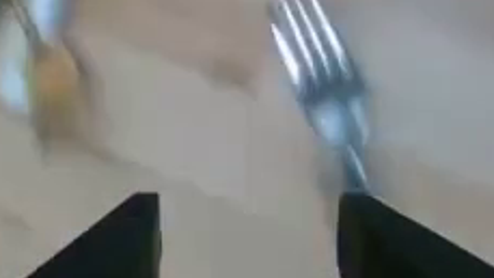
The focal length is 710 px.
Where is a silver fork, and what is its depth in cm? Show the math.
Position in the image: (324, 87)
Edge pixels: (299, 99), (361, 75)
Size in pixels = sqrt((361 - 299)^2 + (99 - 75)^2) = 66 px
Actual size ≈ 2.4 cm
Distance from the camera = focal length * actual size / size in pixels = 710 * 2.4 / 66 = 25.8 cm
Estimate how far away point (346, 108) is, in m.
0.26
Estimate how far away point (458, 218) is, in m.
0.24
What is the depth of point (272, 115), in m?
0.27
